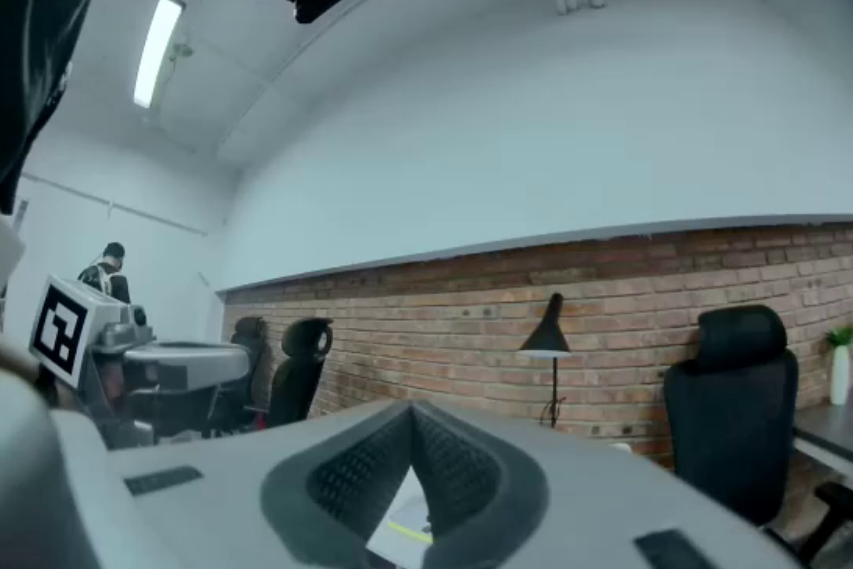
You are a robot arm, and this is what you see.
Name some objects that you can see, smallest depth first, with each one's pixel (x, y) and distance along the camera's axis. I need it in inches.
1. black desk lamp: [547, 339], 21.1 in
2. black office chair: [306, 343], 34.5 in

